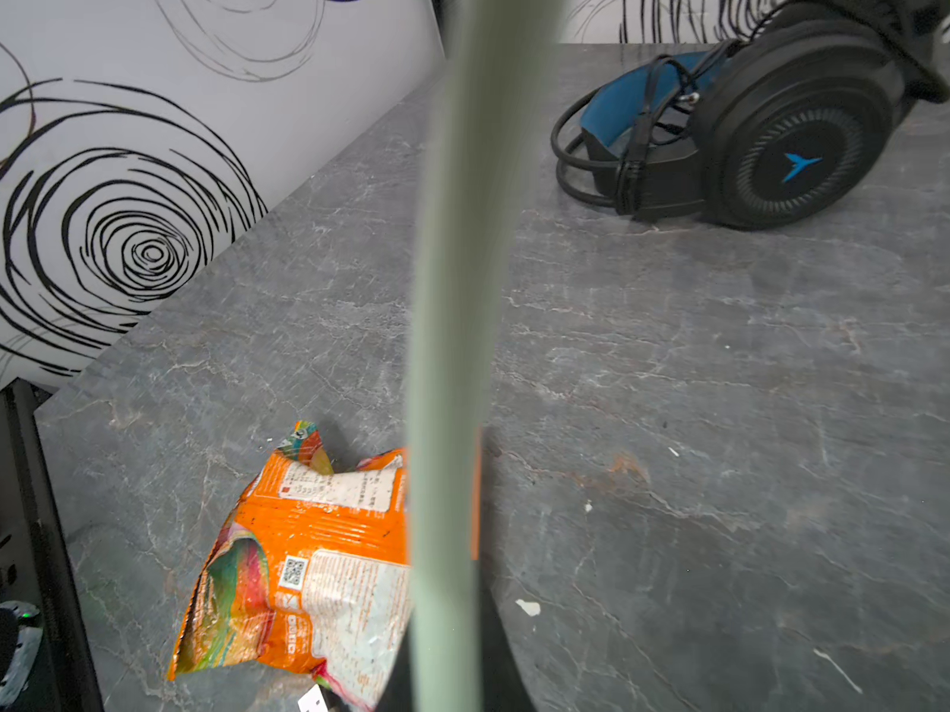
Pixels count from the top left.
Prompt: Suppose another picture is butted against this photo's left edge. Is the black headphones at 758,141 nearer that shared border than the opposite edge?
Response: no

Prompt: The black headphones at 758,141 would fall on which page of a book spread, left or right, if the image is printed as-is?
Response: right

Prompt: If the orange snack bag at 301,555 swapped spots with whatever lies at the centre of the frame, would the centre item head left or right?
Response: left

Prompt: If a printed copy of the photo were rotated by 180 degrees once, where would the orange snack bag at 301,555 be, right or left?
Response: right

